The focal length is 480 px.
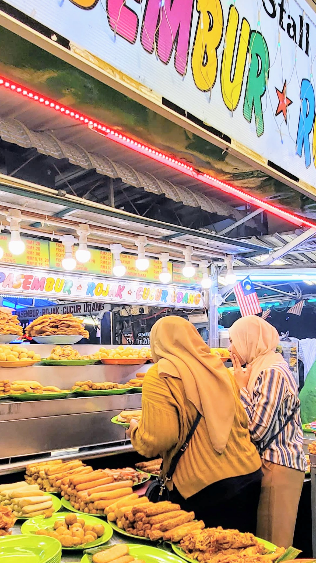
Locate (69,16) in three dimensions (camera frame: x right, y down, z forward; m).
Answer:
(-0.35, -1.03, 2.22)

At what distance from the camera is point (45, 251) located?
703 centimetres

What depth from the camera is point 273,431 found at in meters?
3.41

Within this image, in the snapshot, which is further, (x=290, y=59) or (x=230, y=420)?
(x=290, y=59)

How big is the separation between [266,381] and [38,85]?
7.62 feet

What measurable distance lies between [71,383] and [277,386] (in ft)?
6.37

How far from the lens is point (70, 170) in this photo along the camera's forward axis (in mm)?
5390

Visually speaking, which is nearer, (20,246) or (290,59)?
(290,59)

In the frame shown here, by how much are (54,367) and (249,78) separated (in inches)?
106

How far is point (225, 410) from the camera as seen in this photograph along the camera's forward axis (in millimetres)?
2872

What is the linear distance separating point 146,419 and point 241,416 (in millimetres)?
683

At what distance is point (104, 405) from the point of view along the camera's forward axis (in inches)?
167

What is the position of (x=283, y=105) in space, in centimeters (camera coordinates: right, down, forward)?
(86, -115, 359)

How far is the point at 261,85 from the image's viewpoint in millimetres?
3355

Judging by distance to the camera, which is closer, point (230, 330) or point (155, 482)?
point (155, 482)

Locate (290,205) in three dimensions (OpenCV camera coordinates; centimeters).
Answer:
(122, -64, 463)

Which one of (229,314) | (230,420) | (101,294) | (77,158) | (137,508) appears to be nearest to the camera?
(137,508)

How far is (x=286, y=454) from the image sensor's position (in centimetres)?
338

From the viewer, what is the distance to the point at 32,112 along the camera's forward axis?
14.7 feet

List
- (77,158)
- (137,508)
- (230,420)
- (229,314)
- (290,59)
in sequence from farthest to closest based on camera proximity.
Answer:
(229,314) → (77,158) → (290,59) → (230,420) → (137,508)

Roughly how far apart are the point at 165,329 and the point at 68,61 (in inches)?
58.4

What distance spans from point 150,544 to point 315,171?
314 cm

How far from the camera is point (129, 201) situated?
247 inches
